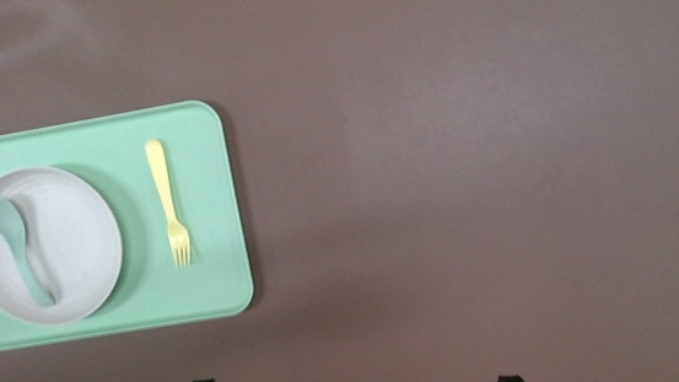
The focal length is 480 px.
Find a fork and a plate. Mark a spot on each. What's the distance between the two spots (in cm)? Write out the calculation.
Fork: at (156, 154), depth ~ 57.7 cm
Plate: at (74, 240), depth ~ 59.1 cm
Offset in the image plane ~ 15.4 cm
Depth offset = 59.1 - 57.7 = 1.4 cm
Straight-line distance = sqrt(offset in the image plane**2 + depth offset**2) = sqrt(15.4**2 + 1.4**2) = 15.5 cm
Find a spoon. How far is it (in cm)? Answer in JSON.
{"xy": [9, 221], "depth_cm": 57.4}
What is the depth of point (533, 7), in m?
0.541
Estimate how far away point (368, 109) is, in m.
0.563
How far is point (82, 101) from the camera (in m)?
0.580
